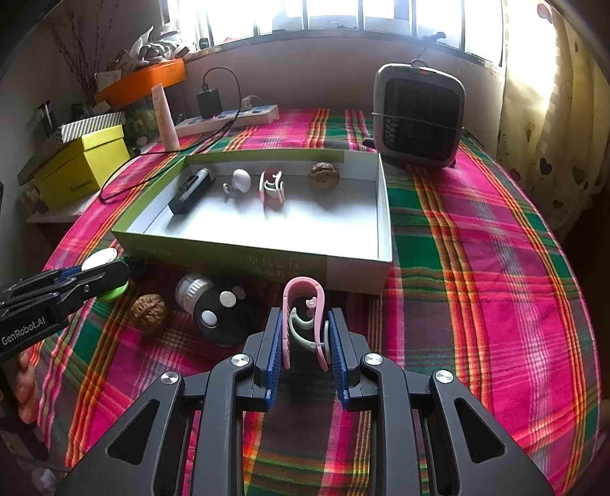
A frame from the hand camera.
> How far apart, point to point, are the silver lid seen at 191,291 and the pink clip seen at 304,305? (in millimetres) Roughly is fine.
Approximately 72mm
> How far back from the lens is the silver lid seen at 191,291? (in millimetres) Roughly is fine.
Approximately 135mm
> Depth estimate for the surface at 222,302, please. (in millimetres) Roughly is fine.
Approximately 130mm
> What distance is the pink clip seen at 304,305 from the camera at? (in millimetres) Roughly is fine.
Approximately 125mm
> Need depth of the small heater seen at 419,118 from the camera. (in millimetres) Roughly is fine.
Approximately 221mm
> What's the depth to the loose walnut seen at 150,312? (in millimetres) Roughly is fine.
Approximately 133mm
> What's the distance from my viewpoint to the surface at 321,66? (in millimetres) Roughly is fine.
Approximately 452mm
